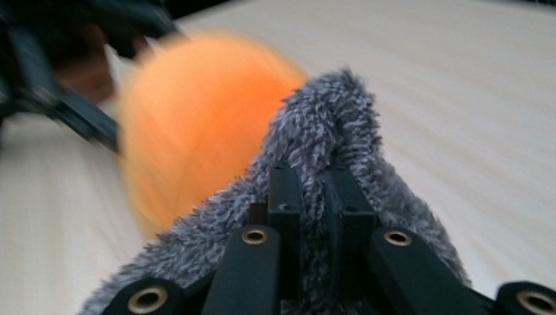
distance from the orange ball at pixel (x=191, y=124) to the grey furry cloth at pixel (x=331, y=111)? I need it in inches.

Approximately 2.7 inches.

The orange ball at pixel (x=191, y=124) nearer to the lens than the grey furry cloth at pixel (x=331, y=111)? Yes or no?

No.

For this image, is the spot at pixel (x=271, y=18) less than 40 inches away from the camera? Yes or no?

Yes.

